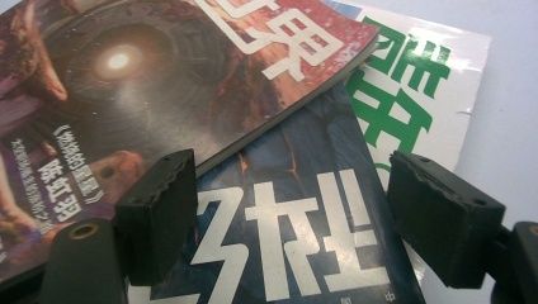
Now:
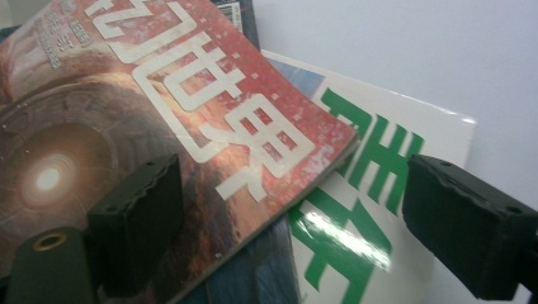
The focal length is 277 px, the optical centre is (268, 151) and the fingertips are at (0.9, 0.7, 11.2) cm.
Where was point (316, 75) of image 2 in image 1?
[354, 7]
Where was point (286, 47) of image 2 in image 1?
out of view
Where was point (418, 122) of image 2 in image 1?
[444, 38]
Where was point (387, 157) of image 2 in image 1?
[421, 61]
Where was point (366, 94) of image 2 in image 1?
[398, 20]
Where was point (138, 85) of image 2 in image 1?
out of view
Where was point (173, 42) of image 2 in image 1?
out of view
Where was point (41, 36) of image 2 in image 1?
out of view
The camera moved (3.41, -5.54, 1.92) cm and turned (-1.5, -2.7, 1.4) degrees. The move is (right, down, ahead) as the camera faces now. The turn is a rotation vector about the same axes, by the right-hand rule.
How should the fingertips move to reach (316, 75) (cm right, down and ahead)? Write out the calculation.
Same point in image 1: (354, 7)
Lens distortion: small
Corrected for the turn = (354, 7) rotated by (1.5, 2.7, -1.4) degrees = (366, -7)
Disparity in y = -7 − 75 = -82 px
Pixels from centre = -7 − 151 = -158 px
Depth = (focal length × move down − pixels from centre × move ahead) / disparity = (277 × (-5.54) − (-158) × 1.92) / (-82) = (-1534.58 − (-303.36)) / (-82) = -1231.22 / (-82) = 15.0 cm
Right of the camera = (x − centre x) × depth / focal length = (316 − 268) × 15.0 / 277 = 2.6 cm
Down from the camera = (y − centre y) × depth / focal length = (75 − 151) × 15.0 / 277 = -4.1 cm
From the fingertips = (right, down, depth) − fingertips = (2.6, -4.1, 15.0) − (0.9, 0.7, 11.2) = (1.7, -4.8, 3.8) cm
Between the fingers? no
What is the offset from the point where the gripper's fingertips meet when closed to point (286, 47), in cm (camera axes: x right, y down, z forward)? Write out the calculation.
Same point in image 1: out of view, so can't triangulate
Estimated depth ≈ 18.6 cm
Right of the camera = (x − centre x) × depth / focal length = (286 − 268) × 18.6 / 277 = 1.2 cm
Down from the camera = (y − centre y) × depth / focal length = (47 − 151) × 18.6 / 277 = -7.0 cm
From the fingertips = (right, down, depth) − fingertips = (1.2, -7.0, 18.6) − (0.9, 0.7, 11.2) = (0.3, -7.7, 7.4) cm
Between the fingers? no
